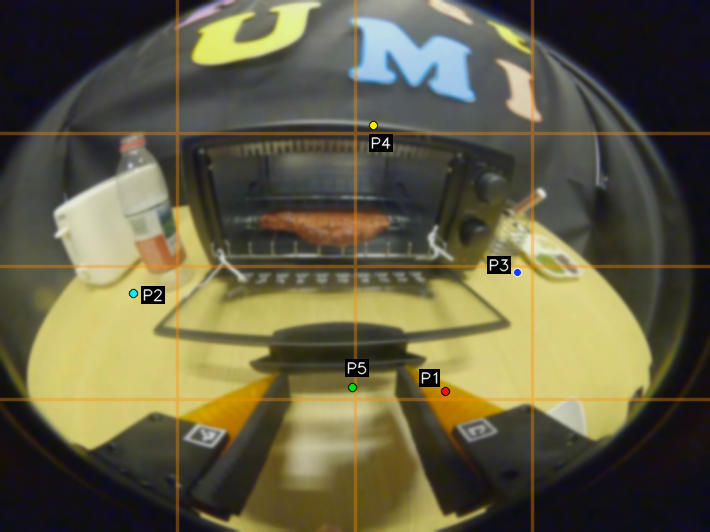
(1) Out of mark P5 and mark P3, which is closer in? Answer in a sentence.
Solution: Comparing mark P5 and mark P3, the smaller distance from the camera belongs to mark P5.
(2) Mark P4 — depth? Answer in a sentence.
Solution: The image puts mark P4 at a depth of 6.9 inches.
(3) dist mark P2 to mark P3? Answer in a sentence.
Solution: The real-world distance between mark P2 and mark P3 is approximately 24.0 inches.
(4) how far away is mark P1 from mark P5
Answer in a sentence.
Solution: The segment joining mark P5 and mark P1 has a length of 3.7 inches.
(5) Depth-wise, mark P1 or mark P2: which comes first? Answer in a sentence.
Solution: Between mark P2 and mark P1, the nearer to the camera turns out to be mark P1.
